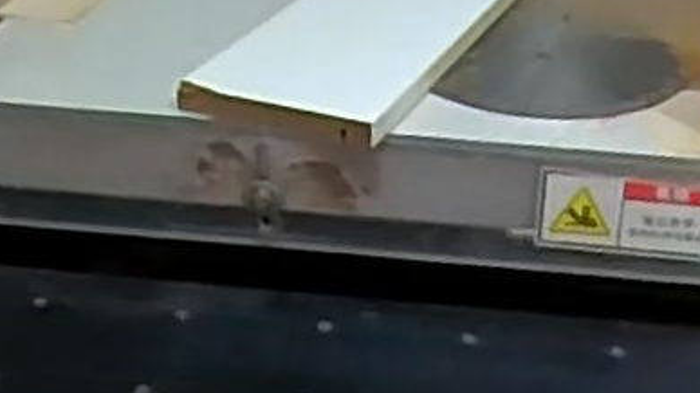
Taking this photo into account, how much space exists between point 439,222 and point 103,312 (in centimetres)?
20.0

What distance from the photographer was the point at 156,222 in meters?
0.746

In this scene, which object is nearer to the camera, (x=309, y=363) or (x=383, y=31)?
(x=309, y=363)

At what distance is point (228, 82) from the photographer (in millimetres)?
723

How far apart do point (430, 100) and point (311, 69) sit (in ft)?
0.243

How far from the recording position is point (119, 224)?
753mm

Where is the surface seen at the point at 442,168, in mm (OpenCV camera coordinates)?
(51, -15, 690)

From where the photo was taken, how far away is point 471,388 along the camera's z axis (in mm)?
669

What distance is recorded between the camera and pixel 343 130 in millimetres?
675

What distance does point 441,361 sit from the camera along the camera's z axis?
2.262ft

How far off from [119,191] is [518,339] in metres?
0.243

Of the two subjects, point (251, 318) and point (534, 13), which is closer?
point (251, 318)

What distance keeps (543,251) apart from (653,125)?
0.315 feet

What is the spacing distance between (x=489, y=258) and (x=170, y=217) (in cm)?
18.7

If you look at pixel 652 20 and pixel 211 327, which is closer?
pixel 211 327

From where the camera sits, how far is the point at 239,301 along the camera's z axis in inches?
29.35

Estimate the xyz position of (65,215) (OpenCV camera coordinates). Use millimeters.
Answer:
(-167, 11, 761)

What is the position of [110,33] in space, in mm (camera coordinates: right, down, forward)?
(-151, -104, 809)

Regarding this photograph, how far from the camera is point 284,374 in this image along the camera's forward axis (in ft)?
2.237

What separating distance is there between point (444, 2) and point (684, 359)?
30.6 cm

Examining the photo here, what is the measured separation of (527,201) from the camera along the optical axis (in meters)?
0.685
